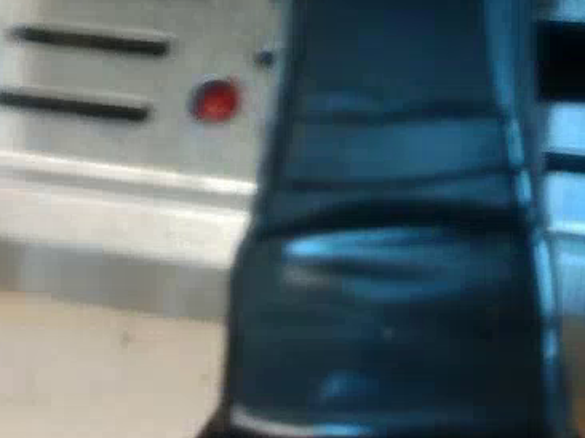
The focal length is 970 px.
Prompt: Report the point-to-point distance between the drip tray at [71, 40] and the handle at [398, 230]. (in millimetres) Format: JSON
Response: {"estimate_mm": 142}

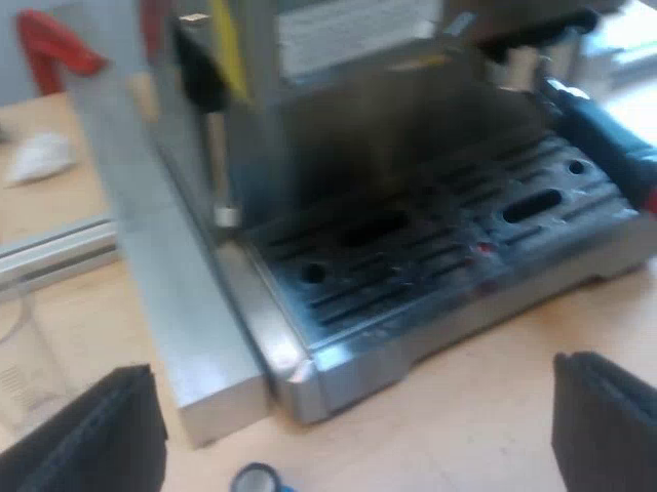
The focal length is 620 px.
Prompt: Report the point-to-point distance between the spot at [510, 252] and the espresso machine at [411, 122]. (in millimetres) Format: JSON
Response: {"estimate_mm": 117}

